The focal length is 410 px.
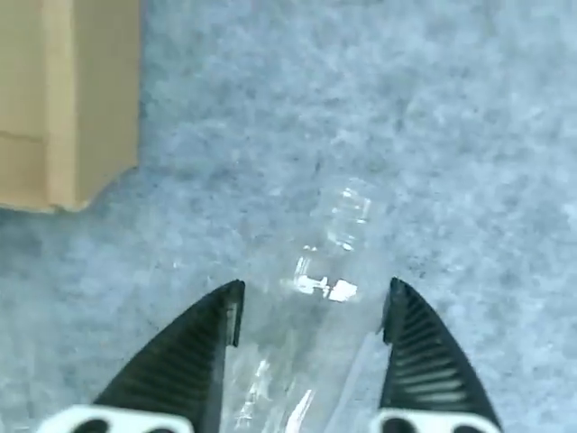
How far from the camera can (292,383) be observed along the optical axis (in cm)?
15.2

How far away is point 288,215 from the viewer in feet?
0.429

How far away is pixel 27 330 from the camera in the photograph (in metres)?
0.151

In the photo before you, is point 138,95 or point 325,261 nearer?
point 138,95

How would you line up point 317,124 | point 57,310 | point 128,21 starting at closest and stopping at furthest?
point 128,21 < point 317,124 < point 57,310

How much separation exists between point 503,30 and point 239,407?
150 millimetres

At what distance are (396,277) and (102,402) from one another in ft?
0.310

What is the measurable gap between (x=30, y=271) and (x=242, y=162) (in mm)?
86

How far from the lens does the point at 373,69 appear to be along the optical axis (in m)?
0.114

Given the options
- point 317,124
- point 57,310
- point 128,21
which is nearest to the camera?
point 128,21

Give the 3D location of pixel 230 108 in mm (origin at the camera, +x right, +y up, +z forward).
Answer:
(-20, 32, 119)

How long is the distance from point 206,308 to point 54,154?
52 millimetres

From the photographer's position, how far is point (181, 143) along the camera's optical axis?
0.123 metres

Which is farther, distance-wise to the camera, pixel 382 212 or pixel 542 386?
pixel 542 386

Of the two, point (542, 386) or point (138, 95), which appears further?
point (542, 386)

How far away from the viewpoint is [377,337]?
0.148m

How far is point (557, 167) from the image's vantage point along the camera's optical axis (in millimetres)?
123

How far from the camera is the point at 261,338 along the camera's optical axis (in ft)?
0.478

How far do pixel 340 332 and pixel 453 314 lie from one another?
0.040 metres

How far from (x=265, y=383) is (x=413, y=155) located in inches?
3.77

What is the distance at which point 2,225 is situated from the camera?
0.135 metres

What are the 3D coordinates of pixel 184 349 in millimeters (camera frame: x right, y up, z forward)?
(-26, -31, 94)

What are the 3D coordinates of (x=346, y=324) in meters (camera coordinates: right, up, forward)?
(0.017, -0.039, 0.146)
